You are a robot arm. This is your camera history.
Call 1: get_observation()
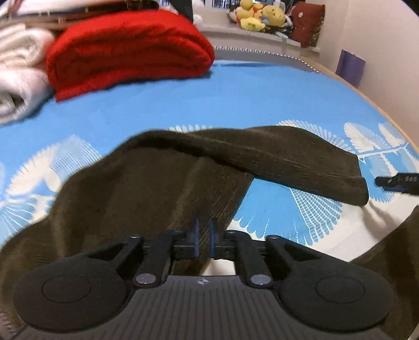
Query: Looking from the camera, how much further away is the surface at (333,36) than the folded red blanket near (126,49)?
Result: Around 0.460 metres deeper.
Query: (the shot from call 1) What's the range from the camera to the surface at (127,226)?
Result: About 0.239 metres from the camera.
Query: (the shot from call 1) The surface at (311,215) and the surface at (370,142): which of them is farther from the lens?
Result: It would be the surface at (370,142).
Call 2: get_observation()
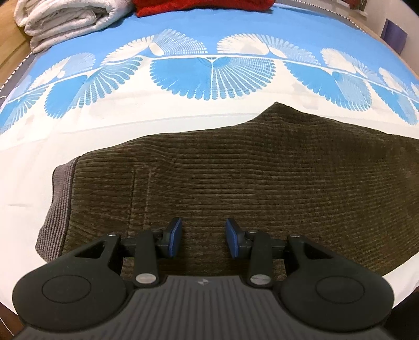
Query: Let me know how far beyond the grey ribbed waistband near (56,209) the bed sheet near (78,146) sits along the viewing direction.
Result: 0.107 metres behind.
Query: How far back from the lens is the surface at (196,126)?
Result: Depth: 0.284 metres.
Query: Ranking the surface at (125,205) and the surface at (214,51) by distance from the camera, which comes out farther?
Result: I think the surface at (214,51).
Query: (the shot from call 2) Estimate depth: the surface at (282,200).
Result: Maybe 0.210 metres.
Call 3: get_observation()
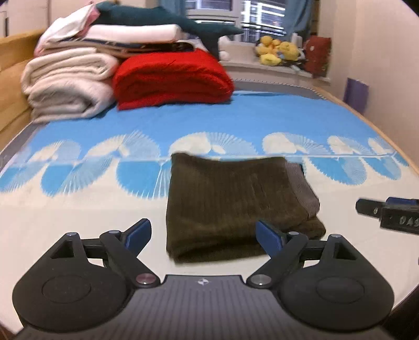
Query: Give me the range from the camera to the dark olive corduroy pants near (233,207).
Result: Around 0.375 metres.
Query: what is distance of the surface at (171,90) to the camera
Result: Depth: 0.843 metres.
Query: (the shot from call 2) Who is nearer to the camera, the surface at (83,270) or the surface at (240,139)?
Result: The surface at (83,270) is closer to the camera.
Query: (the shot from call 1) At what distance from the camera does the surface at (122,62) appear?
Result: 0.494 metres, roughly.
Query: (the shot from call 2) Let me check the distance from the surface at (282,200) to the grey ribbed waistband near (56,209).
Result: I'd say 0.255 metres.
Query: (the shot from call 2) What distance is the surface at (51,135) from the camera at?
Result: It's 0.287 metres away.
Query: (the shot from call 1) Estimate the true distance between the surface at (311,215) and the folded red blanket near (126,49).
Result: About 0.620 metres, straight-line.
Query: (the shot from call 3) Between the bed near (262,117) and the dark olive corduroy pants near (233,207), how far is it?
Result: I'd say 0.581 metres.
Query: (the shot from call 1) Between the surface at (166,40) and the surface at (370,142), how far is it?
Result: Straight line: 0.722 metres.
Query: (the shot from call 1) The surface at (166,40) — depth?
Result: 0.466 metres, roughly.
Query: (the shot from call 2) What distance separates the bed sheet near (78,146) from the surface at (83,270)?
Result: It's about 0.283 metres.
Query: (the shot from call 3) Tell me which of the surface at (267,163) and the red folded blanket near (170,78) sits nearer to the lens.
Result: The nearer one is the surface at (267,163).
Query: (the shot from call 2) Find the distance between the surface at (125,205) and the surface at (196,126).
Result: I get 0.157 metres.
